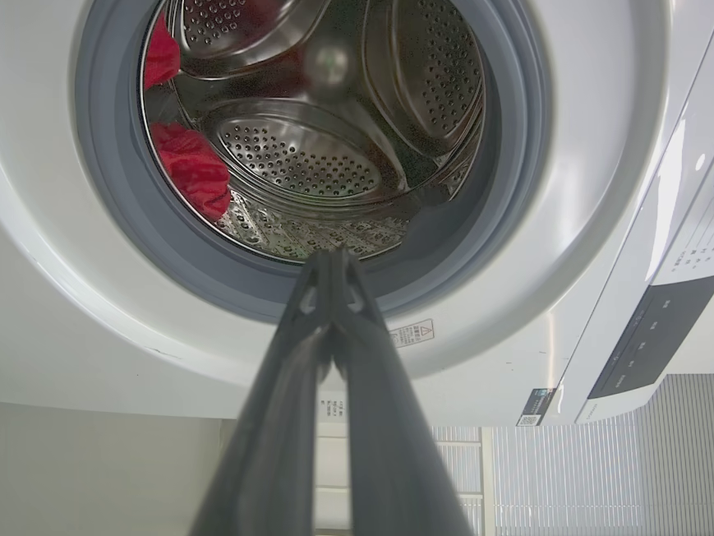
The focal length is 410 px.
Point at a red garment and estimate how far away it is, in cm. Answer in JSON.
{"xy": [197, 171], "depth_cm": 47.0}
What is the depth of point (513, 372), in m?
0.401
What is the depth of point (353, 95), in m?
0.657
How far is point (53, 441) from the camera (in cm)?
68.9
